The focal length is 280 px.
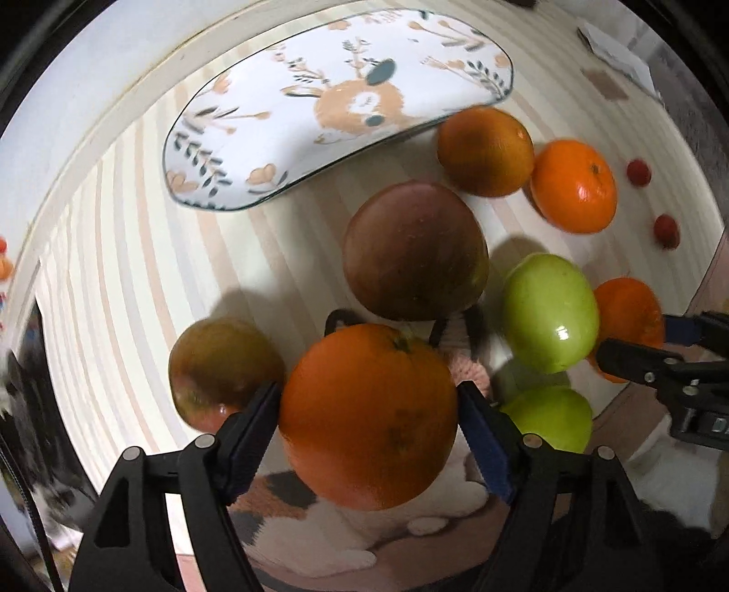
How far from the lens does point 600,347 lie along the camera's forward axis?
0.405 ft

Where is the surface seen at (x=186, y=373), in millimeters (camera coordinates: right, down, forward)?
(-98, 35, 127)

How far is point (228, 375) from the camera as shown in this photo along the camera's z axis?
130mm

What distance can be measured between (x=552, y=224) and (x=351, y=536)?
0.277 meters

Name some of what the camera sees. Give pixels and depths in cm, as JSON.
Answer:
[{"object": "smaller reddish apple", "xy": [219, 369], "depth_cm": 12.9}, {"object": "large orange", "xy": [369, 417], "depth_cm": 9.0}, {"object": "empty oval patterned plate", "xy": [319, 105], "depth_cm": 17.8}, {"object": "brown-red apple", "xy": [415, 251], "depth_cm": 12.2}, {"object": "bright orange", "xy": [574, 191], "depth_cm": 12.3}, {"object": "cat-pattern mat", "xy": [319, 524], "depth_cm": 17.4}]

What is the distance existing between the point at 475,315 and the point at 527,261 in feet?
0.161

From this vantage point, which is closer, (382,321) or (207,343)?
(207,343)

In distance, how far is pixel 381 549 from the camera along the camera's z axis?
0.554ft

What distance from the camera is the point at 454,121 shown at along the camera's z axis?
0.136m

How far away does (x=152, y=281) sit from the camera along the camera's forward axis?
0.641 feet

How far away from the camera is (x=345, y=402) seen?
9.4cm

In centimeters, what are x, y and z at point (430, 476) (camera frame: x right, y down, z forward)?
(2.6, 6.6, 9.5)

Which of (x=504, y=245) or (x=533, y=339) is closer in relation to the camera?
(x=533, y=339)

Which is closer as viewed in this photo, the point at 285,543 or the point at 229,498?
the point at 229,498

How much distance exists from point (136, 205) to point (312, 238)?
21.1cm

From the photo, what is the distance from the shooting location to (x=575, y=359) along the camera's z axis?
0.399 feet

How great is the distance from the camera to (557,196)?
0.131m

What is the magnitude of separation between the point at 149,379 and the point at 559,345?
0.311 meters
